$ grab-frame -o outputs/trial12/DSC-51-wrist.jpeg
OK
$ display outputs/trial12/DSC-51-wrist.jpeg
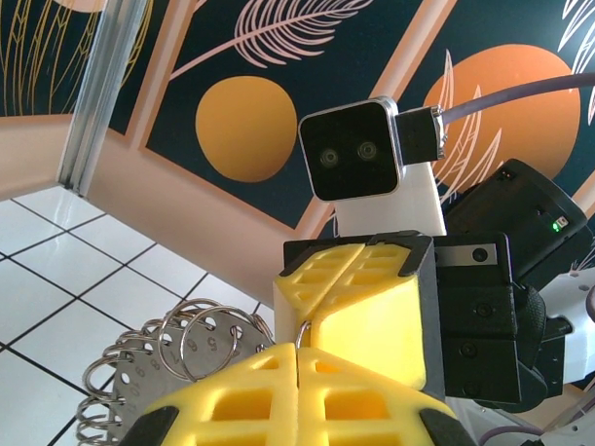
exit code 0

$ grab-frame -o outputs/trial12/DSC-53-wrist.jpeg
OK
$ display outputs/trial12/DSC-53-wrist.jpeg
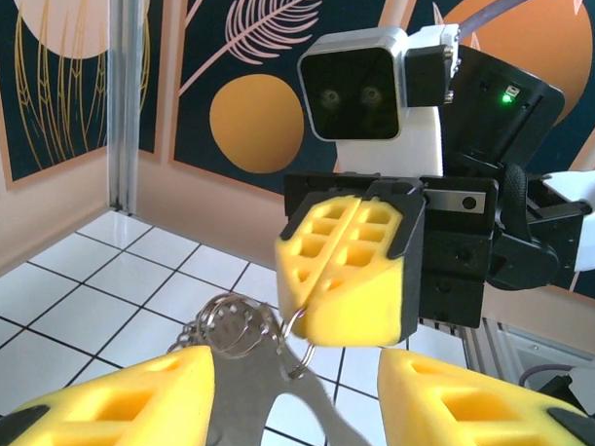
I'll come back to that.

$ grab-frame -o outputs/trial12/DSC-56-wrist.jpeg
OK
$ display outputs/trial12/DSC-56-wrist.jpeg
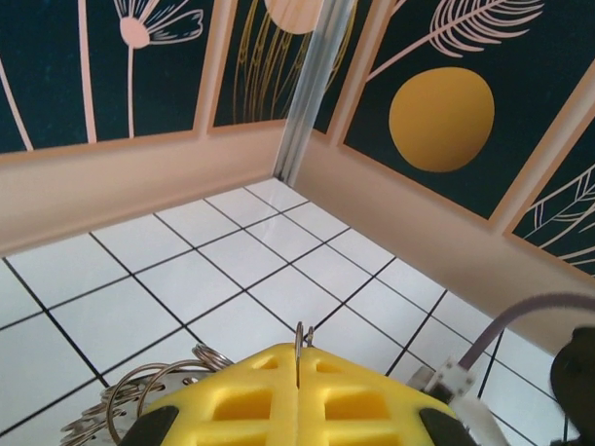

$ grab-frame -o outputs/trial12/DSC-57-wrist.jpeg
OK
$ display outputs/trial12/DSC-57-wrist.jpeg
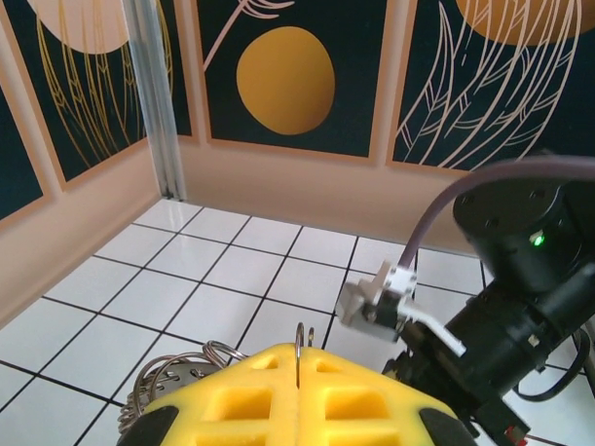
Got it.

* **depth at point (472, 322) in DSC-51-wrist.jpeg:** 15.9 cm.
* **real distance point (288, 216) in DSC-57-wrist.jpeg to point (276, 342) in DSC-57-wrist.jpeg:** 36.0 cm.
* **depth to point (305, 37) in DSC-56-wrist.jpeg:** 70.9 cm.
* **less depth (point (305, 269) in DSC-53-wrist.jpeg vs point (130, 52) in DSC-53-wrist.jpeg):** Point (305, 269) in DSC-53-wrist.jpeg.
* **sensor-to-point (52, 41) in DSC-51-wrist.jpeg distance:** 53.1 cm.
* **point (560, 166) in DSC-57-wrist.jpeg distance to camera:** 20.8 cm.
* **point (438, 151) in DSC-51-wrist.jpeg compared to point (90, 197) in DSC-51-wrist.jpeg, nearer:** Point (438, 151) in DSC-51-wrist.jpeg.
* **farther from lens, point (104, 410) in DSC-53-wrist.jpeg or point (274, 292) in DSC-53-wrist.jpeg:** Point (274, 292) in DSC-53-wrist.jpeg.
